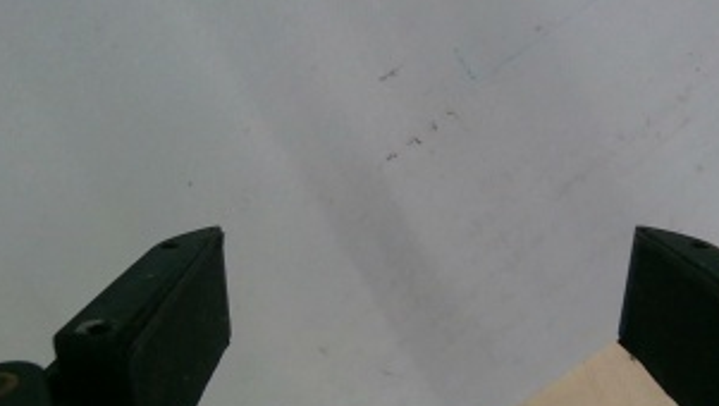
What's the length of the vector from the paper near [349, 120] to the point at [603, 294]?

Approx. 12.6 cm

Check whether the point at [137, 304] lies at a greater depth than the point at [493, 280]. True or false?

False

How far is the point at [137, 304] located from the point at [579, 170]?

Approx. 18.3 cm

